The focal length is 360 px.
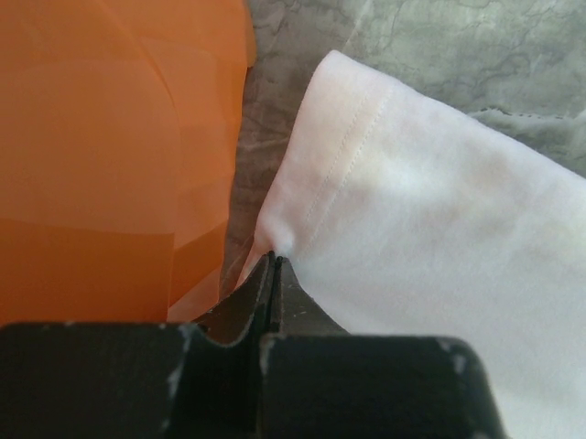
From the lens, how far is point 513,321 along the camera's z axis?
0.421ft

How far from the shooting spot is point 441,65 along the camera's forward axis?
11.9 cm

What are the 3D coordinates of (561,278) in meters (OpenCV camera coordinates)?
(0.091, 0.019, 0.120)

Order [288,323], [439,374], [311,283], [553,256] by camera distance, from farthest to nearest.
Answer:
[311,283] > [553,256] > [288,323] > [439,374]

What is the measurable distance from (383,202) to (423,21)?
0.061 m

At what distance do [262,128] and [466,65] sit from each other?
0.248 ft

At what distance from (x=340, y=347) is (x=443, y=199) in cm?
10.8

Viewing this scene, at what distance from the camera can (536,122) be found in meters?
0.115

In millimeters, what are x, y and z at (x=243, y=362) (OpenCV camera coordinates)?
(-7, 19, 48)

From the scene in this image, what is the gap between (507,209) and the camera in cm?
12.0

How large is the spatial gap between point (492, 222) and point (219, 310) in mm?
96

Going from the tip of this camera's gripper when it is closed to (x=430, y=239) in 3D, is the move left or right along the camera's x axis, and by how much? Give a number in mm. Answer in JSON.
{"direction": "right", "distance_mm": 57}

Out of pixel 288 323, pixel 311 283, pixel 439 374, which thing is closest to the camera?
pixel 439 374

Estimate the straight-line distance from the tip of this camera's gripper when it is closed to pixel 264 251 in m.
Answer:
0.009

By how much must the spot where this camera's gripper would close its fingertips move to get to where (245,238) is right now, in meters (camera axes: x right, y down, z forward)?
(-0.014, -0.010, 0.010)

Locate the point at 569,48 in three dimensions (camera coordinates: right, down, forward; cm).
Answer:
(8.4, -5.3, 10.7)

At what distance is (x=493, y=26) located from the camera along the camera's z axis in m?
0.112

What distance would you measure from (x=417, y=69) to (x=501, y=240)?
0.214 feet

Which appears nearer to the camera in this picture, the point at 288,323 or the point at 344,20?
the point at 288,323

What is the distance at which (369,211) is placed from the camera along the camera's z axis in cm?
13.2

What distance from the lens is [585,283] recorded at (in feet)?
0.386

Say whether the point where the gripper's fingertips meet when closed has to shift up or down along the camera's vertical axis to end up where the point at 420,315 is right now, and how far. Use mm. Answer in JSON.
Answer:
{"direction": "down", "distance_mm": 18}

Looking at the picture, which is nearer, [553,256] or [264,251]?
[553,256]

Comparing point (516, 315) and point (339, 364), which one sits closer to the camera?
point (339, 364)

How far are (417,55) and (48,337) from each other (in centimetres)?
12.8

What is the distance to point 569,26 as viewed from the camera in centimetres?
10.6

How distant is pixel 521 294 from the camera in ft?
0.411
